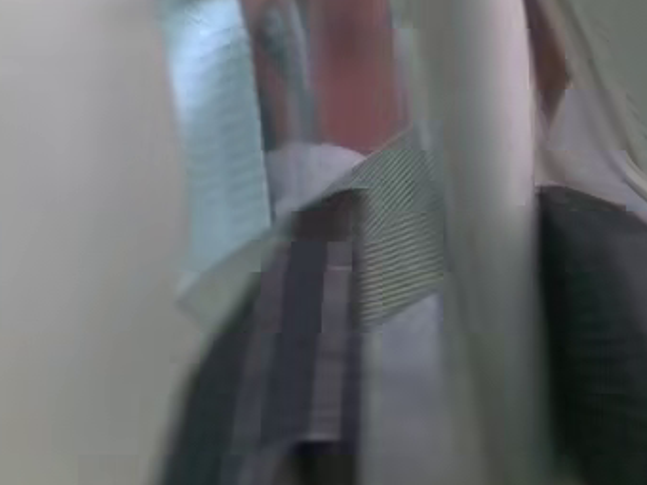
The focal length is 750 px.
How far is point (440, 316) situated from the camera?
85 millimetres

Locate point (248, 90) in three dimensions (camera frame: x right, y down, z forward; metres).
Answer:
(-0.017, -0.035, 0.173)

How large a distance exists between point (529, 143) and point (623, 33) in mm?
61

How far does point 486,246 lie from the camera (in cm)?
8.3

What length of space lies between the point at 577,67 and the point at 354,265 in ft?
0.266

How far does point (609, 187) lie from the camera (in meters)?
0.114

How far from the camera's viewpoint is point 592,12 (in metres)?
0.138

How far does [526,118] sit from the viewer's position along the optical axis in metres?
0.090

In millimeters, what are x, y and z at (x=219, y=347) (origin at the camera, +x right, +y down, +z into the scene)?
(-9, 9, 69)

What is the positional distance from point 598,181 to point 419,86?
0.038 m

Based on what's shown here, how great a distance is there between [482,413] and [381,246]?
0.075 feet

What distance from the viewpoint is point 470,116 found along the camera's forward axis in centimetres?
8.8

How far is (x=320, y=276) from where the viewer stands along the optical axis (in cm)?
7.2

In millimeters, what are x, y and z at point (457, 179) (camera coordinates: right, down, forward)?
(16, -7, 87)

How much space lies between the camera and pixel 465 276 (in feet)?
0.273

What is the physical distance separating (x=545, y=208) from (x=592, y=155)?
1.66 inches

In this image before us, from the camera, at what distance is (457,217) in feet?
0.280
